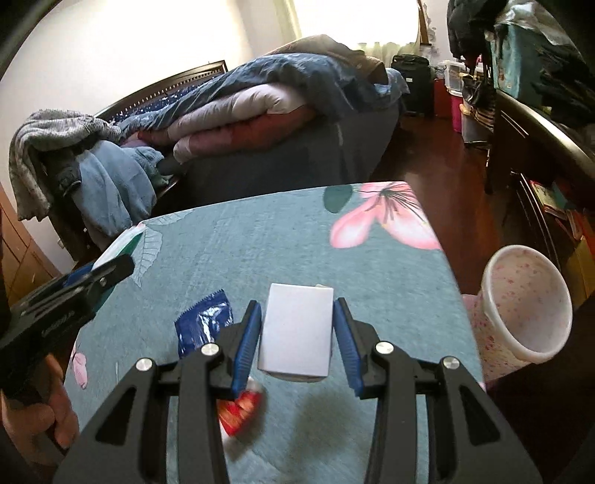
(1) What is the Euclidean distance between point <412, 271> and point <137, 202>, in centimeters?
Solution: That's roughly 77.4 centimeters.
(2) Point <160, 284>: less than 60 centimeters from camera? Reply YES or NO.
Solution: YES
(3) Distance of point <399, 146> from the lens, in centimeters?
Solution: Close to 154.4 centimeters.
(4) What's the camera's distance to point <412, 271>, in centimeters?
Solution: About 22.0 centimeters from the camera.
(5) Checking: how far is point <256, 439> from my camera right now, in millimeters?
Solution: The depth is 135 millimeters.
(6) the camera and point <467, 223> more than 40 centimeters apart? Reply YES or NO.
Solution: YES
